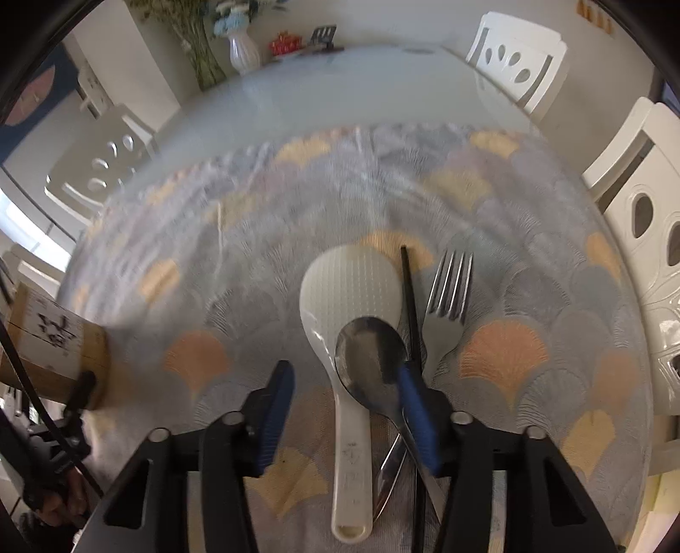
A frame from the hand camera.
For this image, determine the depth of the spot at pixel [334, 516]. Tell me briefly. -> About 10.7 cm from the camera.
What is the depth value of the fork? Answer in a sentence. It may not be in the frame, in which case answer missing. -> I'd say 15.2 cm.
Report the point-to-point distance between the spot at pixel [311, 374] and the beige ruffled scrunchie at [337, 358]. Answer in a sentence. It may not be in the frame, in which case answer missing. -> missing
Where in the image can you see a metal spoon? It may not be in the frame, in which case answer missing. -> [371, 355]
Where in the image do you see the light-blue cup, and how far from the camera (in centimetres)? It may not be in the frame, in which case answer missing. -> missing
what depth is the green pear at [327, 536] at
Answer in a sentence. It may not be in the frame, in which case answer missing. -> missing
Locate a patterned tablecloth with one point. It may not be in the frame, in which case answer missing. -> [531, 273]
